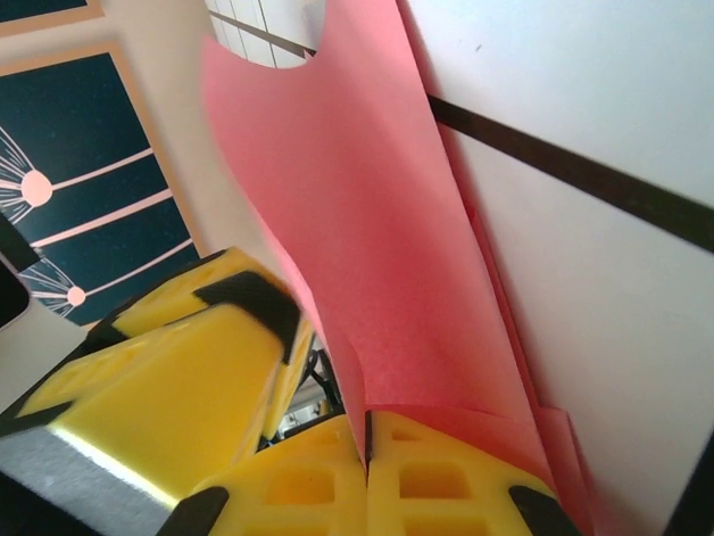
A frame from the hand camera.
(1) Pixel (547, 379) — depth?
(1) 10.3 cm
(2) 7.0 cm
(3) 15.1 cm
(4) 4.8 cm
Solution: 2
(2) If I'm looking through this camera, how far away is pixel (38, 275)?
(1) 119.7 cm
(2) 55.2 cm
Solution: 2
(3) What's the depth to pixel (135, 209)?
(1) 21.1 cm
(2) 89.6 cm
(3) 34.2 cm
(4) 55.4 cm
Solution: 4
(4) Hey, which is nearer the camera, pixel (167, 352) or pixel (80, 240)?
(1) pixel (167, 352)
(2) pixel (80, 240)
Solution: 1
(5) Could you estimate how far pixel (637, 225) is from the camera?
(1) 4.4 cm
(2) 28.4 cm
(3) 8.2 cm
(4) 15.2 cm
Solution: 1
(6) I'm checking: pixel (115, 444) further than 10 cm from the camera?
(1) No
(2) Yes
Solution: 1
